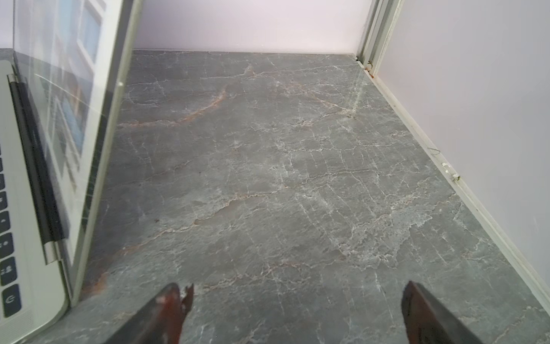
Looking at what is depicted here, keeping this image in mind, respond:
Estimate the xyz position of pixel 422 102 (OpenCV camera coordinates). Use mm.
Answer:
(205, -90, 337)

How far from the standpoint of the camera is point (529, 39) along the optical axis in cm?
22.3

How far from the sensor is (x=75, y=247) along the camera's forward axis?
0.493ft

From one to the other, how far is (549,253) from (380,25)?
13.70 inches

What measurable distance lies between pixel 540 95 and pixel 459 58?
95 mm

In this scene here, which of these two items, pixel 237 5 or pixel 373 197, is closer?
pixel 373 197

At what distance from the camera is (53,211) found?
0.626 ft

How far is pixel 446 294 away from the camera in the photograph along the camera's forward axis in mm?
183

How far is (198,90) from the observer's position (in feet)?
1.033

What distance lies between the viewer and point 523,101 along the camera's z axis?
9.13 inches

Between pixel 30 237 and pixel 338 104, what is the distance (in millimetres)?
306

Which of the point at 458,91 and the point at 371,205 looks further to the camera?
the point at 458,91

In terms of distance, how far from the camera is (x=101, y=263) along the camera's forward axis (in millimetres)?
180

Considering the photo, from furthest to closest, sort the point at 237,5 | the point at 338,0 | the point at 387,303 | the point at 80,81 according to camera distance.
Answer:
the point at 338,0 > the point at 237,5 > the point at 387,303 > the point at 80,81

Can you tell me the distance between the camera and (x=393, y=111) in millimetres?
331

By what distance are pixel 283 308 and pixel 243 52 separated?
345 millimetres

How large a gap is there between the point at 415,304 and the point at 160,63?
37.1 centimetres

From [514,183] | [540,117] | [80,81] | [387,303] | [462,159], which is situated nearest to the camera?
[80,81]

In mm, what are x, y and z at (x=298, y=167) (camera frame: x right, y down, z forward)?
(23, -5, 248)

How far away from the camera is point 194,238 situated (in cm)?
19.6

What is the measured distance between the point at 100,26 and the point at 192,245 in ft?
0.446

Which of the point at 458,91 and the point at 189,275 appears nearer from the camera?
the point at 189,275

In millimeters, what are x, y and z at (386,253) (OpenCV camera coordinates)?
(88, 59, 200)
